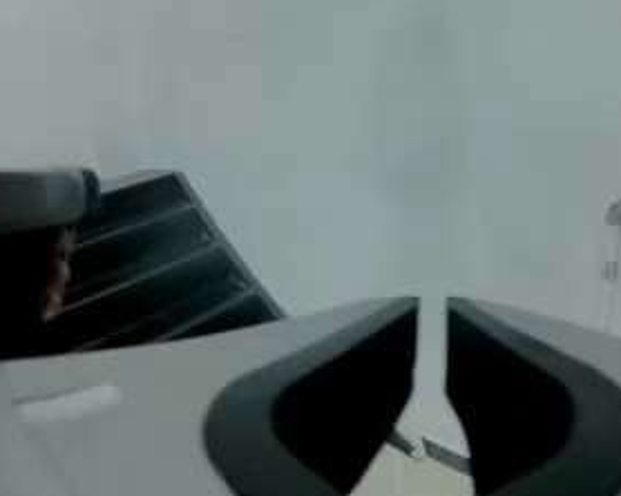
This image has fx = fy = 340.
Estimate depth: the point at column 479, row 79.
41.7 cm
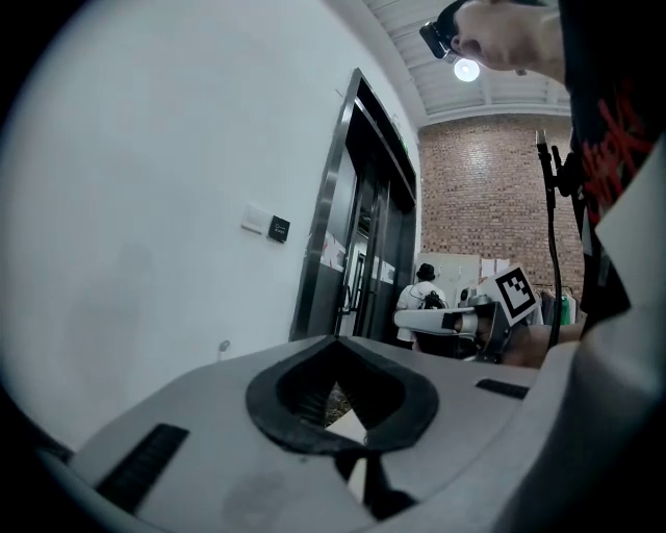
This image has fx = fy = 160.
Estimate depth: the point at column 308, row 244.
71.6 cm
